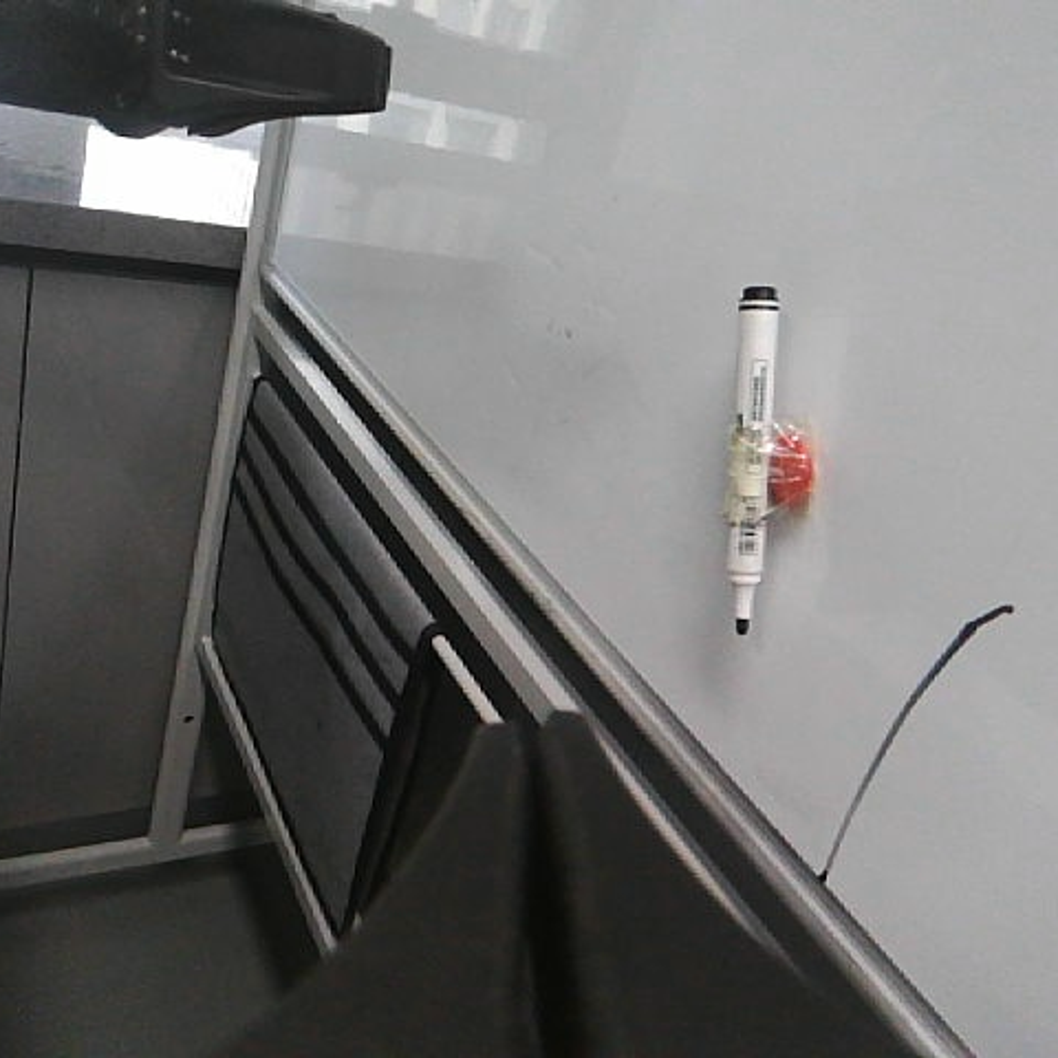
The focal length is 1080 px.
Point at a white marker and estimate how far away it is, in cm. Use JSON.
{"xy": [746, 512], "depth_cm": 41.6}
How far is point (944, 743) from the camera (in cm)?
36.8
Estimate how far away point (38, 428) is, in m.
0.988
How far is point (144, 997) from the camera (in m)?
1.174
